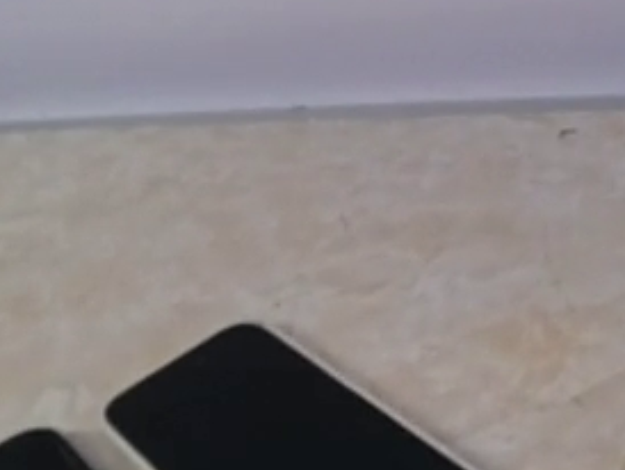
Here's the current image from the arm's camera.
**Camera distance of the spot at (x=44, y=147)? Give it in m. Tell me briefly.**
The depth of the spot at (x=44, y=147) is 0.606 m.

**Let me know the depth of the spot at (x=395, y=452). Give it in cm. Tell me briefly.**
The spot at (x=395, y=452) has a depth from the camera of 37.7 cm.

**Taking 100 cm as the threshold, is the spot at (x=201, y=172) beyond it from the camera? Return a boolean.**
false

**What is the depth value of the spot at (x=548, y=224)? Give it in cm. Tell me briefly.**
The z-distance from the camera to the spot at (x=548, y=224) is 48.8 cm.

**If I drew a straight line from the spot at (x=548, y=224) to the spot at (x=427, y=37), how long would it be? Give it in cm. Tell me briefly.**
Measured in 3D, the distance from the spot at (x=548, y=224) to the spot at (x=427, y=37) is 15.1 cm.

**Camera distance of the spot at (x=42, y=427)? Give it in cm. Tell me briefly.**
Seen from the camera, the spot at (x=42, y=427) lies at a depth of 43.3 cm.

